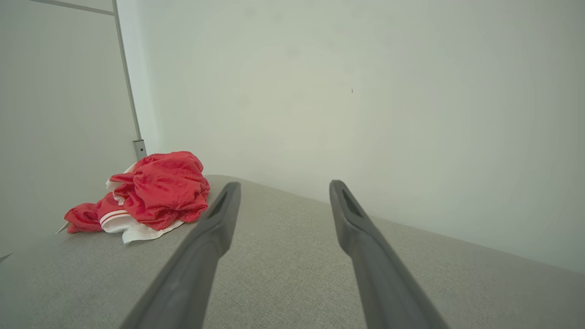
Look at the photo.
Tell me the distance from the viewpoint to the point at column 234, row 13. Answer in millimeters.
Around 677 millimeters.
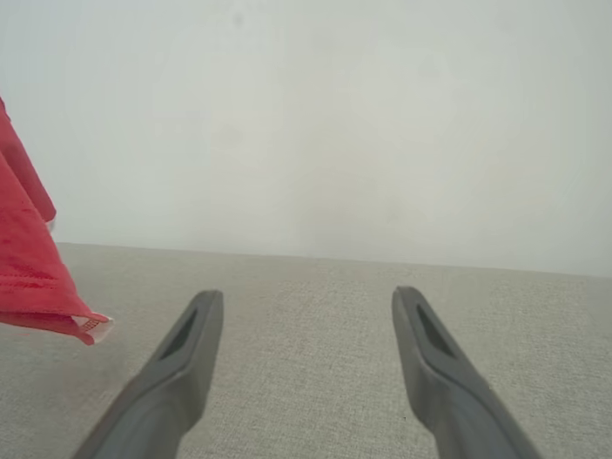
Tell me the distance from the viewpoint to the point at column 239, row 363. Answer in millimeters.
Around 279 millimeters.
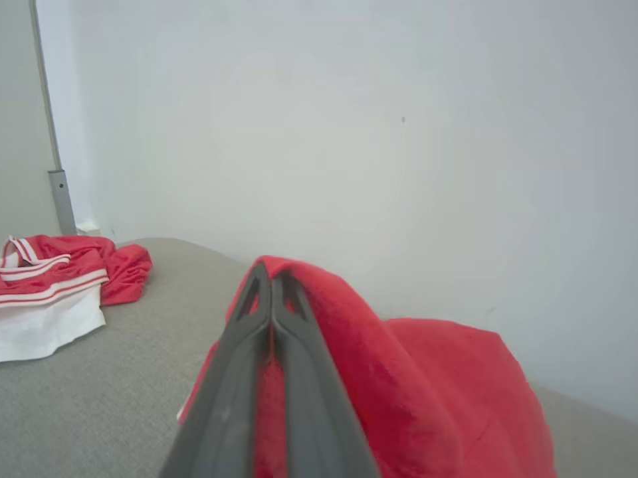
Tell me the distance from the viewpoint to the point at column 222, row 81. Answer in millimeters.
Around 642 millimeters.
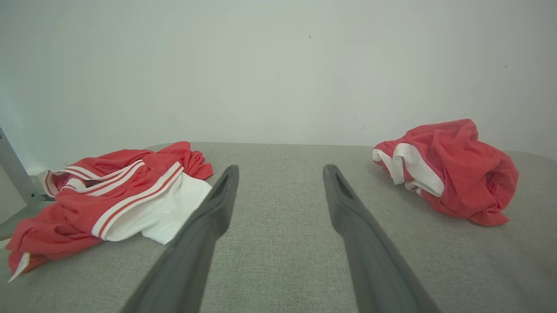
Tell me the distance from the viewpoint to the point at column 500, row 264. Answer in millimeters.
Around 219 millimeters.
